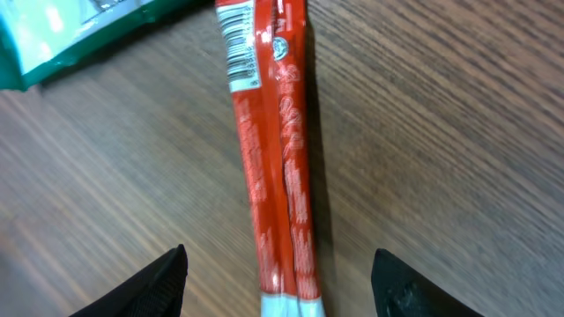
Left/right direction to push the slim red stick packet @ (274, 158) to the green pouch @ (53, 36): left.
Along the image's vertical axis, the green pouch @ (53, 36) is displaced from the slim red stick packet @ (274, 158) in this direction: up.
